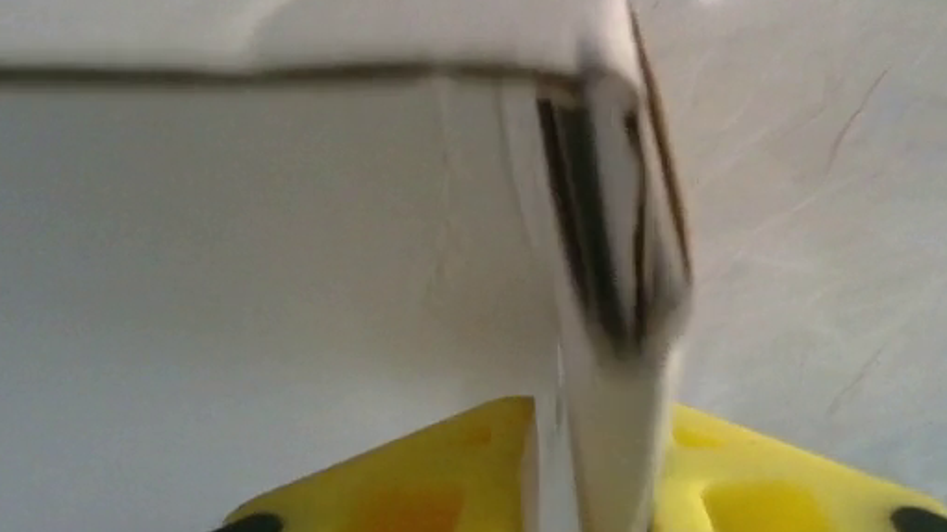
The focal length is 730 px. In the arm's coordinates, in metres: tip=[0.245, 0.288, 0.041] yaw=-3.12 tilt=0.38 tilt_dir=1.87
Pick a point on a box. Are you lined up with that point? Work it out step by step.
Box: at (608, 269)
Where the gripper would land: (561, 263)
Gap right in the picture: about 0.004 m
Gap up in the picture: about 0.020 m
Picture right, in the arm's axes = (cos(yaw), sin(yaw)) = (cos(-3.12), sin(-3.12)) = (-1.000, -0.022)
Picture up, in the arm's axes = (-sin(yaw), cos(yaw)) = (0.022, -1.000)
Move = gap right * picture right + gap up * picture up = 0.004 * (-1.000, -0.022) + 0.020 * (0.022, -1.000) = (-0.004, -0.020) m
Goal = tip + move = (0.245, 0.288) + (-0.004, -0.020) = (0.241, 0.268) m
Distance to move = sqrt((-0.004)^2 + (-0.020)^2) = 0.02040 m
Lined up (within 0.02 m)? 0.02040 >= 0.02, so no
